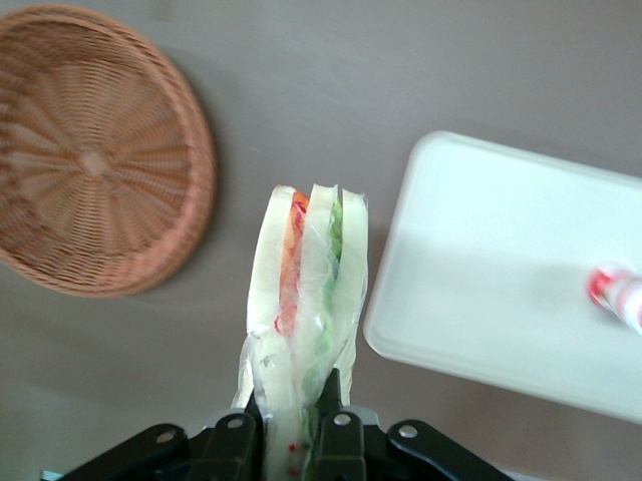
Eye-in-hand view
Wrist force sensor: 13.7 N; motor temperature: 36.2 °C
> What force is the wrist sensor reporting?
13.7 N
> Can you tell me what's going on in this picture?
A black gripper is at a wrapped sandwich above a grey surface, with a wicker basket on one side and a white tray holding a red and white item on the other.
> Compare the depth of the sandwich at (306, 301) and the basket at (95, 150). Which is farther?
basket
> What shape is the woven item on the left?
Round
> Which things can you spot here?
There is a wrapped sandwich, a woven basket, a white tray, a red and white item on the tray, and a black gripper.
